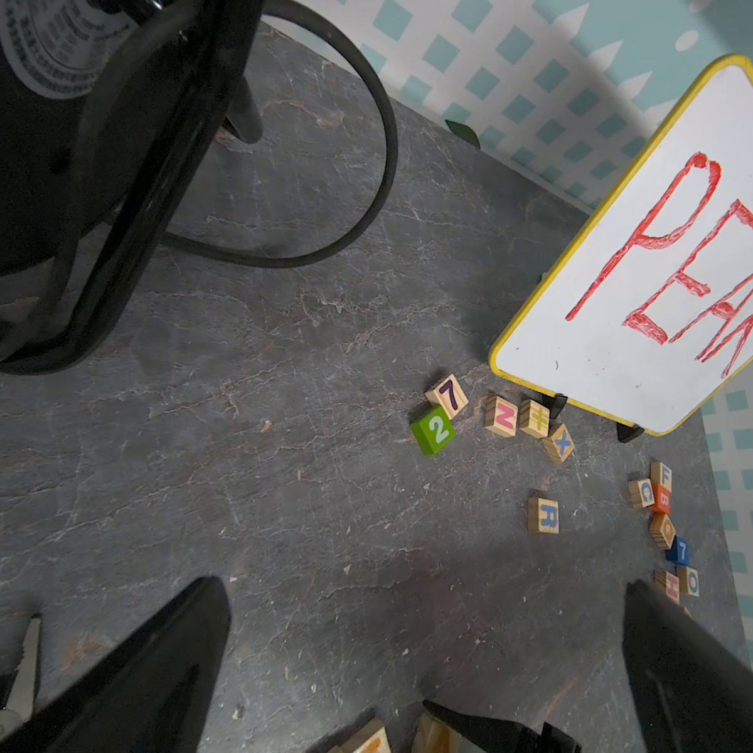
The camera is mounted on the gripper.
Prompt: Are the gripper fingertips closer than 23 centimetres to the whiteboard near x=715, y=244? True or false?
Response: False.

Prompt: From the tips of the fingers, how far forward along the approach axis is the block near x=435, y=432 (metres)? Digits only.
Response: 0.233

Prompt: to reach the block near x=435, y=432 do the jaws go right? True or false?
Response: True.

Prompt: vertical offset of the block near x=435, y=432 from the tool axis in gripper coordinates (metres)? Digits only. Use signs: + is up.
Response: -0.121

